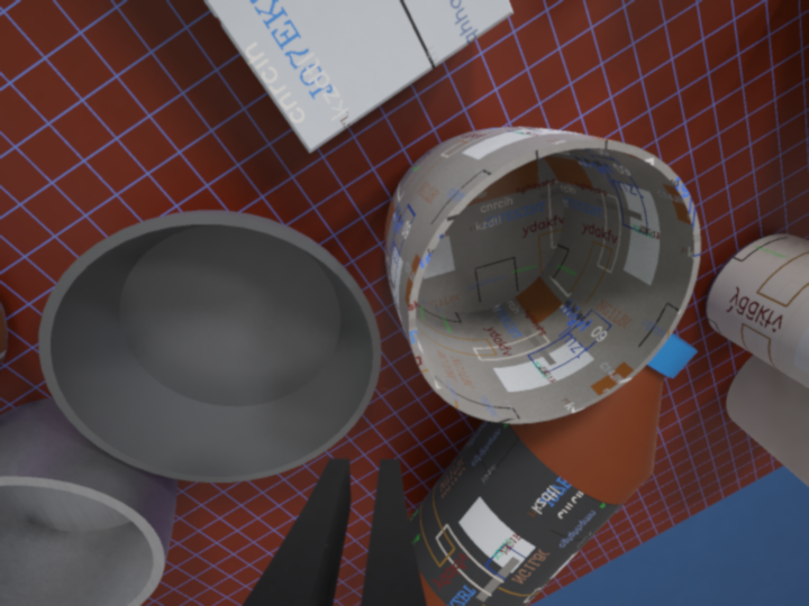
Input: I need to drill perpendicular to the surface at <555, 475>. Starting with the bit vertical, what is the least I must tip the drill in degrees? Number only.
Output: 42
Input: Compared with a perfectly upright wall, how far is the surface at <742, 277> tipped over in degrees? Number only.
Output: 0
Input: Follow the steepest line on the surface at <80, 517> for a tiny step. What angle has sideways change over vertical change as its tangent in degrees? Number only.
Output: 90
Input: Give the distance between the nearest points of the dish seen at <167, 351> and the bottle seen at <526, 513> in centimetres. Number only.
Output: 6
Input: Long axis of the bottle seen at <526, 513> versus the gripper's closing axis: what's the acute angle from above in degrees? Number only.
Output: 59
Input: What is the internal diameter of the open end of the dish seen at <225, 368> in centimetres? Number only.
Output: 9
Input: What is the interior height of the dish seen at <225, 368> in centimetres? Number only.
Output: 3
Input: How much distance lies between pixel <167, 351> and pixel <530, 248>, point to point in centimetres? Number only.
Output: 14
